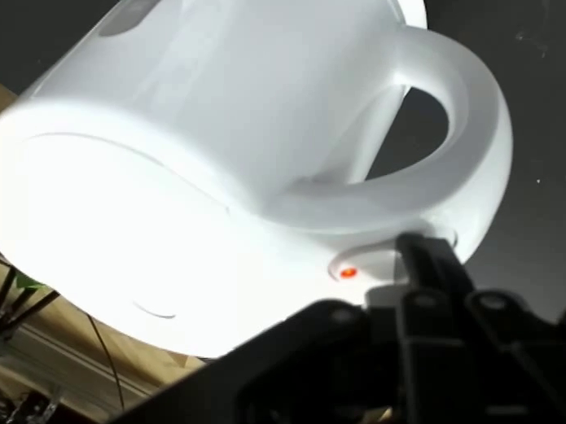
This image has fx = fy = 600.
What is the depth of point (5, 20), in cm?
39.5
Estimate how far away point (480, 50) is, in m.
0.30
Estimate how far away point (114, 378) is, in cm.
269.7
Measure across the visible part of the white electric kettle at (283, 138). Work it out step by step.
Real span ≈ 19.1 cm
Opposite edges: (95, 316), (423, 8)
Span in the image = √((423 − 95)² + (316 − 8)²) = 450 px
